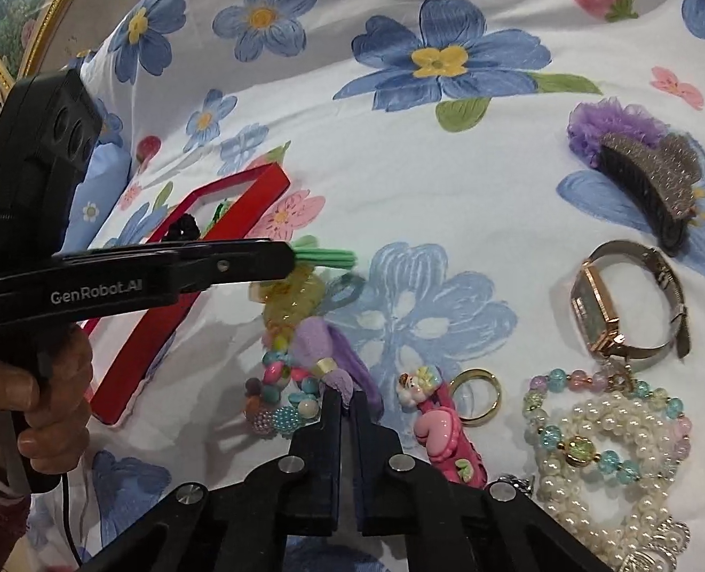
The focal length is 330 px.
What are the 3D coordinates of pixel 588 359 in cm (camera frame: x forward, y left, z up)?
(10.9, -9.9, -2.8)

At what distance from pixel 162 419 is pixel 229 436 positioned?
0.219 ft

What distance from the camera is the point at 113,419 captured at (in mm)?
196

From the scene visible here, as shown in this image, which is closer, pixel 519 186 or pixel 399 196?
pixel 519 186

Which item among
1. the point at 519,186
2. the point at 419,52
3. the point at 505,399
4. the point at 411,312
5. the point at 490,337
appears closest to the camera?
the point at 505,399

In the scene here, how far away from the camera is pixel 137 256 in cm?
8.6

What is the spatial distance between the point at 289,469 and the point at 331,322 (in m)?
0.11

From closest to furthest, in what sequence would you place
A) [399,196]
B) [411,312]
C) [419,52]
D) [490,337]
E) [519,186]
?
[490,337] < [411,312] < [519,186] < [399,196] < [419,52]

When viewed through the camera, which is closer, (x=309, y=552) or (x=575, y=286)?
(x=309, y=552)

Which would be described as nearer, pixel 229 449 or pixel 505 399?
pixel 505 399

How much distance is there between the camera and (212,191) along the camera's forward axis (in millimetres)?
413

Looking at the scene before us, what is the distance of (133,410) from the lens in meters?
0.20

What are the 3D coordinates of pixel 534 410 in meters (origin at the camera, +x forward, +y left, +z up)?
(0.102, -0.068, -0.044)

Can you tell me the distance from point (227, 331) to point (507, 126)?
0.885 feet

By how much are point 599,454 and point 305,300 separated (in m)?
0.16

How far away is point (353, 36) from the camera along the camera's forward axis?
388 millimetres

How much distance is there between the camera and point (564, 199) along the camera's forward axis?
0.16m

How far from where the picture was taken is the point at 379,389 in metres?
0.14

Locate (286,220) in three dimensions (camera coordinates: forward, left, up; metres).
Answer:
(0.272, 0.055, 0.056)

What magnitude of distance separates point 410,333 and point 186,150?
0.59 meters

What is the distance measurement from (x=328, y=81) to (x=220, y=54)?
22.1 centimetres

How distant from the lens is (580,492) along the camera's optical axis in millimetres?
74

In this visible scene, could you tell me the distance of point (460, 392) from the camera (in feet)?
0.41
